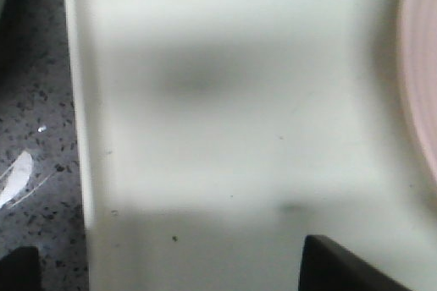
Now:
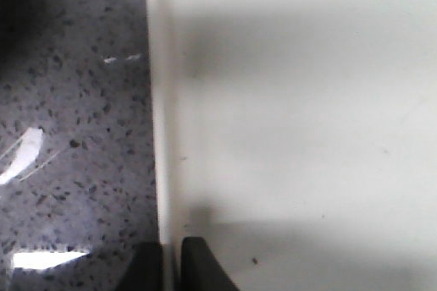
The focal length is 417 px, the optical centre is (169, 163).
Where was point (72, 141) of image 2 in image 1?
[57, 166]
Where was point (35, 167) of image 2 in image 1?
[26, 190]
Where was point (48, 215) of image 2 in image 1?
[38, 233]
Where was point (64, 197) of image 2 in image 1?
[52, 216]
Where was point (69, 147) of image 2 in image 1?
[56, 171]
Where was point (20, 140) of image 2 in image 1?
[12, 167]
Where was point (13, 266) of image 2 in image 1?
hidden
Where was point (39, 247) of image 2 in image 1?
hidden
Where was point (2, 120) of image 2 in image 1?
out of view
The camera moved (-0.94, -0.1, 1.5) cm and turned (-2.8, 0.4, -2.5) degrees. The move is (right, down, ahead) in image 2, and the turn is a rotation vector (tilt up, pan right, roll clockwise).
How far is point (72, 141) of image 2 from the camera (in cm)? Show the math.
Same point in image 1: (57, 166)
Lens distortion: small
Corrected for the turn = (57, 166) rotated by (2.8, -0.4, 2.5) degrees = (54, 141)
Shift in x = 54 - 72 = -18 px
Pixels from centre = 54 - 169 = -115 px
Depth = (focal length * move right - pixels from centre * move ahead) / shift = (417 * (-0.94) - (-115) * 1.5) / (-18) = (-391.98 - (-172.5)) / (-18) = -219.48 / (-18) = 12.2 cm
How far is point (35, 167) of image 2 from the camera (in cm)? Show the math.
Same point in image 1: (26, 190)
Lens distortion: small
Corrected for the turn = (26, 190) rotated by (2.8, -0.4, 2.5) degrees = (22, 163)
Shift in x = 22 - 35 = -13 px
Pixels from centre = 22 - 169 = -147 px
Depth = (focal length * move right - pixels from centre * move ahead) / shift = (417 * (-0.94) - (-147) * 1.5) / (-13) = (-391.98 - (-220.5)) / (-13) = -171.48 / (-13) = 13.2 cm
